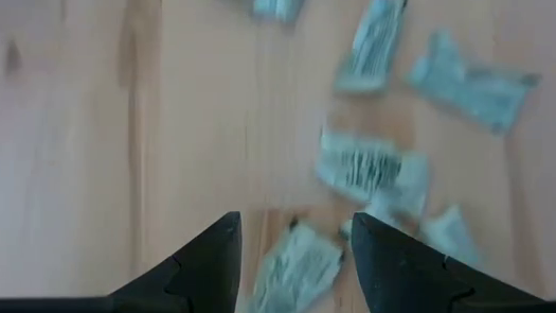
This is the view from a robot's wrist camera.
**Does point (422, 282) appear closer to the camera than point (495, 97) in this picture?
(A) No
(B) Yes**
(B)

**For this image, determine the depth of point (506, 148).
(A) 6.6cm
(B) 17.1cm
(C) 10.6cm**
(B)

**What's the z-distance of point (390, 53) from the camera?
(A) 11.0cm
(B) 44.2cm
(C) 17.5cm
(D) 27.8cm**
(C)

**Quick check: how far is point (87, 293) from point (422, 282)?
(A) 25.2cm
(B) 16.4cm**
(B)

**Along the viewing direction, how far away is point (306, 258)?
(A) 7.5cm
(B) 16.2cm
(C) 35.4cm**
(B)

